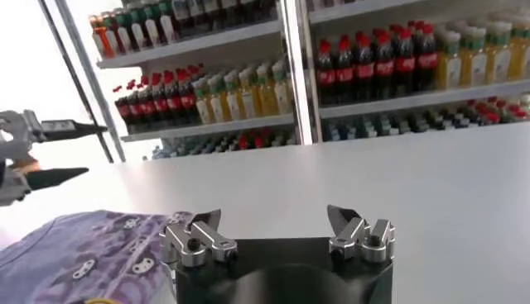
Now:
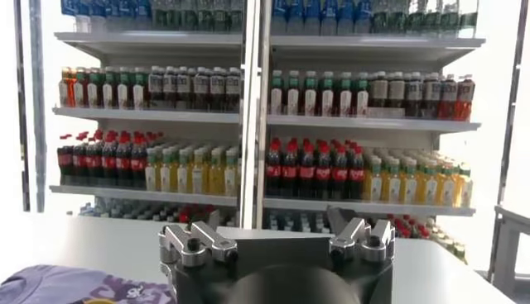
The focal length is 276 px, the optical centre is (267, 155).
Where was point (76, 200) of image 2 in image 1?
[146, 145]
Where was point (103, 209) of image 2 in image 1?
[170, 149]
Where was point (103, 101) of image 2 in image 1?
[136, 43]
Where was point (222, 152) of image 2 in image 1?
[267, 69]
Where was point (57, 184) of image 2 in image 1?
[126, 134]
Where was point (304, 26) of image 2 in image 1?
out of view
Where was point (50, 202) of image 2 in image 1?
[126, 151]
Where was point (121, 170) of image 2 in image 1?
[174, 110]
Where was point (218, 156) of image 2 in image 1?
[264, 74]
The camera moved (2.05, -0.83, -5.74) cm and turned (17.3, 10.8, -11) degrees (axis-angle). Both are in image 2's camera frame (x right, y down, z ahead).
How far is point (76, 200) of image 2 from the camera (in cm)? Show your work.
In image 1: (146, 145)
Lens distortion: small
Without the rotation = (146, 145) rotated by (-17.3, -10.8, 11) degrees = (70, 201)
Disparity in x = 70 - 76 = -6 px, too small to triangulate
Depth: about 198.1 cm
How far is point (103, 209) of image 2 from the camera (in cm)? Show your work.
In image 1: (170, 149)
Lens distortion: small
Without the rotation = (170, 149) rotated by (-17.3, -10.8, 11) degrees = (97, 211)
Disparity in x = 97 - 103 = -6 px, too small to triangulate
Depth: about 136.5 cm
